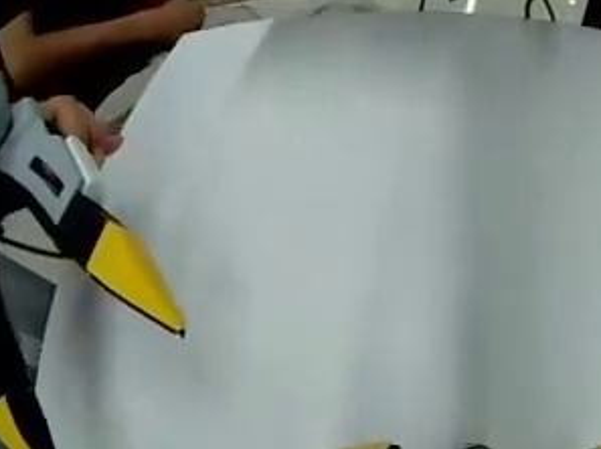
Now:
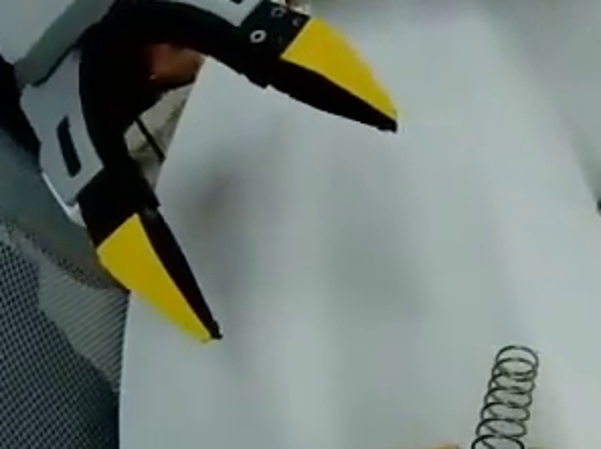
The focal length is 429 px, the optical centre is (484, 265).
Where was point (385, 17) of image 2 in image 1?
[335, 66]
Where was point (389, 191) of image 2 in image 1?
[241, 361]
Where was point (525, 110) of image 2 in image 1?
[423, 281]
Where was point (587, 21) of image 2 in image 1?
[578, 126]
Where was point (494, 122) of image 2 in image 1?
[379, 293]
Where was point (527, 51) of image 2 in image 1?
[471, 171]
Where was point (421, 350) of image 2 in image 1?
out of view
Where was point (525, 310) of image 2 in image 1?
out of view
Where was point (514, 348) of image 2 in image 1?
out of view
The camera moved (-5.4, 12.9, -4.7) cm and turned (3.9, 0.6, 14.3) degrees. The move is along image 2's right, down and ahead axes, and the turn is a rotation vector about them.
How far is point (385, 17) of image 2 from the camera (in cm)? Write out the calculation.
In image 1: (335, 66)
Lens distortion: too large to triangulate
Estimated depth ≈ 33.3 cm
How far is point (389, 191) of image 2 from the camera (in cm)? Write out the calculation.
In image 1: (241, 361)
Lens distortion: too large to triangulate
Estimated depth ≈ 22.6 cm
